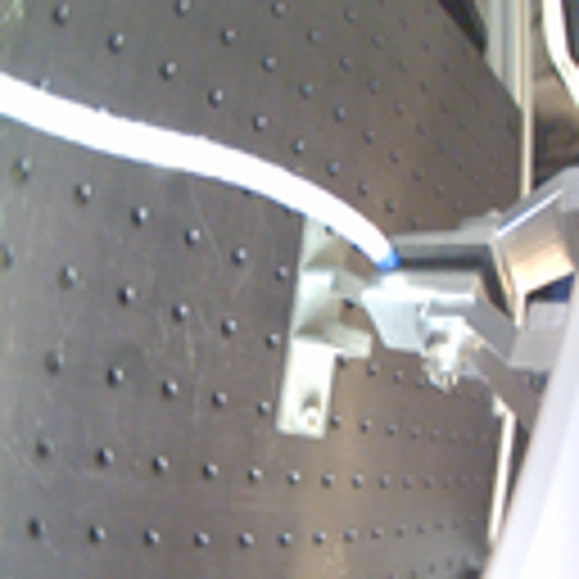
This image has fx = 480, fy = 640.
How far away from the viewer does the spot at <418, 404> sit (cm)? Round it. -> From where the picture was taken, the spot at <418, 404> is about 30 centimeters away.
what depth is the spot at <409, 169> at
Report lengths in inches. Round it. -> The estimated depth of the spot at <409, 169> from the camera is 12 inches.
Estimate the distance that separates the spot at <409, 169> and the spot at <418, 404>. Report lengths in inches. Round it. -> The distance separating the spot at <409, 169> and the spot at <418, 404> is roughly 4 inches.
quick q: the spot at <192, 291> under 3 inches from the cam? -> No
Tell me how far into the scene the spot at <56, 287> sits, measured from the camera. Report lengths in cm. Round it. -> The spot at <56, 287> lies at roughly 17 centimeters from the camera.
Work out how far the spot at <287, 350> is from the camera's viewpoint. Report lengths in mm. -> The range from the camera to the spot at <287, 350> is 232 millimeters.
